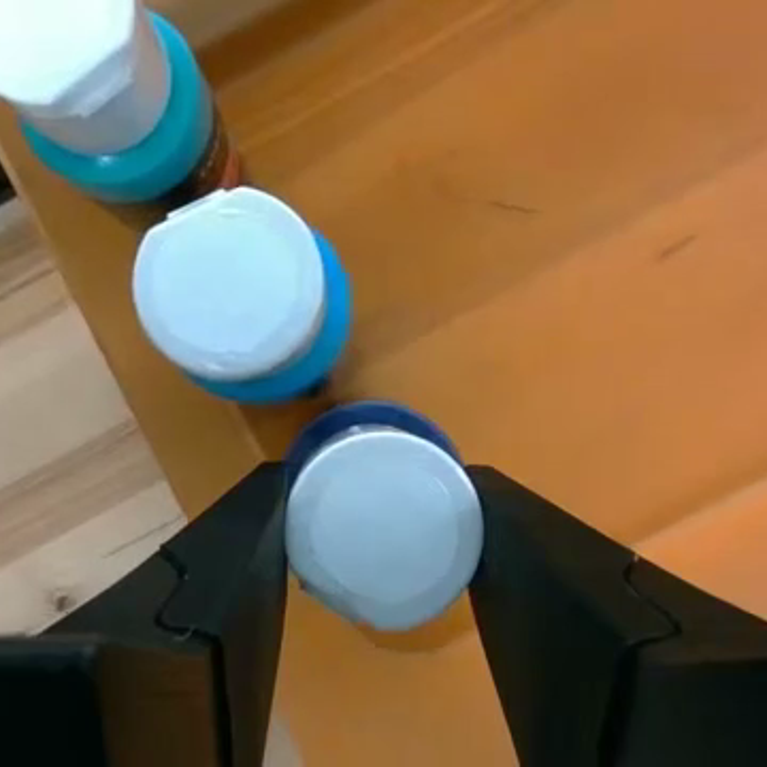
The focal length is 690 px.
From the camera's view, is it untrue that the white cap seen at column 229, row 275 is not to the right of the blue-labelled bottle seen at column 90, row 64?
yes
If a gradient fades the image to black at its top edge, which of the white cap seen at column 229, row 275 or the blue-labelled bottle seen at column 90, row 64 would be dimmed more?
the blue-labelled bottle
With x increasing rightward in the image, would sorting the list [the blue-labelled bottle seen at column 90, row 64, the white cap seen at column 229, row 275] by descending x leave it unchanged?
no
